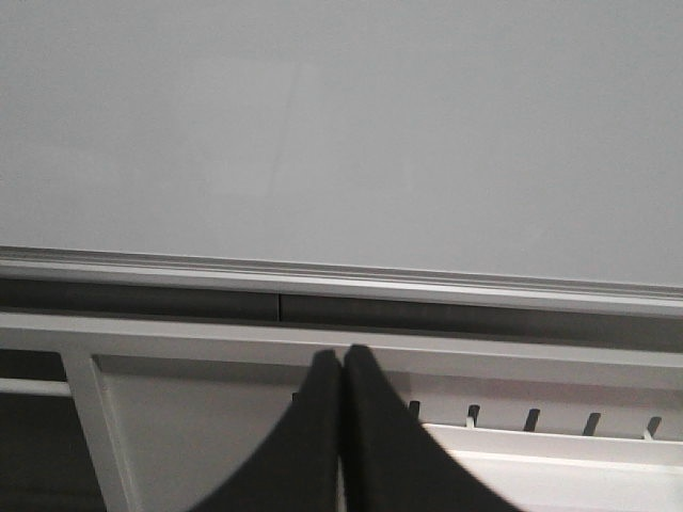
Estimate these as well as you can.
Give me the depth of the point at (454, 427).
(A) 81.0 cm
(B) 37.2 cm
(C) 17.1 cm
B
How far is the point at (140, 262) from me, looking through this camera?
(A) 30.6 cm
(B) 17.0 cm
A
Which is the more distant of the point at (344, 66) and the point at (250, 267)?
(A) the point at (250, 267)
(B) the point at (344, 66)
A
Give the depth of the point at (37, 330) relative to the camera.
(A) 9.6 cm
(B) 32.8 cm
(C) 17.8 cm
B
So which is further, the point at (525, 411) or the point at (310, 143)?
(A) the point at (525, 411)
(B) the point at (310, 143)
A
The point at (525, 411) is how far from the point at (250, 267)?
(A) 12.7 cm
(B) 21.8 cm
B
